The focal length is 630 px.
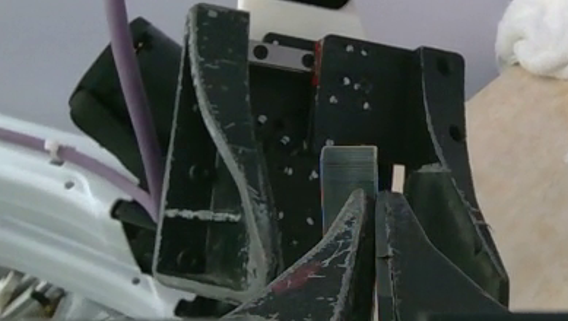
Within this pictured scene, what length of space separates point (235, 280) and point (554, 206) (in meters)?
0.374

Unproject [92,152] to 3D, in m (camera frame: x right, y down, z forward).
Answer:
(-0.116, -0.006, 0.419)

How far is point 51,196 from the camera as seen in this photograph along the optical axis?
417 millimetres

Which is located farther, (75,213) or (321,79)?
(75,213)

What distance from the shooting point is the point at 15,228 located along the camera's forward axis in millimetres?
473

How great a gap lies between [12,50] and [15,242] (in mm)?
311

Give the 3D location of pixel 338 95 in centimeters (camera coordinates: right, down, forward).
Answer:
(2.2, -2.6, 25.0)

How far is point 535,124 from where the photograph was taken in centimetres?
57.8

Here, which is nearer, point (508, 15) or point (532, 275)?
point (532, 275)

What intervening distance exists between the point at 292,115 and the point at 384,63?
0.144 feet

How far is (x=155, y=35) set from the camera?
31.5cm

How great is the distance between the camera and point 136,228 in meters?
0.391

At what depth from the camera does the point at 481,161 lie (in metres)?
0.602

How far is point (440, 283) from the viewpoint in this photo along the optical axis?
88 millimetres

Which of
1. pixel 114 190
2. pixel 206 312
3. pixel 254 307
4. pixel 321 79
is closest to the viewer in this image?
pixel 254 307

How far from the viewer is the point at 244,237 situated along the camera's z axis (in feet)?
0.635

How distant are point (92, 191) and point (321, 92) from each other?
0.203 m

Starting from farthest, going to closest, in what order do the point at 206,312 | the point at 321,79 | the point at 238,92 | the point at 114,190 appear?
1. the point at 206,312
2. the point at 114,190
3. the point at 321,79
4. the point at 238,92

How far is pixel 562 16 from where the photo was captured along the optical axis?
2.001 ft

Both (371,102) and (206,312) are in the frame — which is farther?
(206,312)

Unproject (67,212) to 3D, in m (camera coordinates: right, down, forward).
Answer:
(-0.131, 0.031, 0.423)

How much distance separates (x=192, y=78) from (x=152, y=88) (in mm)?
74

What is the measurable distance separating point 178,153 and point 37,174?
218 millimetres
